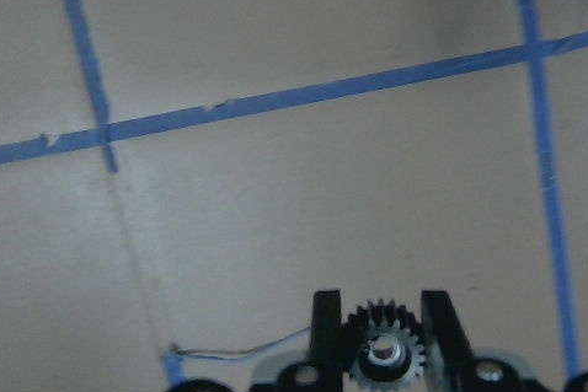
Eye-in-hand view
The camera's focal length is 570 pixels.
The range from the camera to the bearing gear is 0.15 metres.
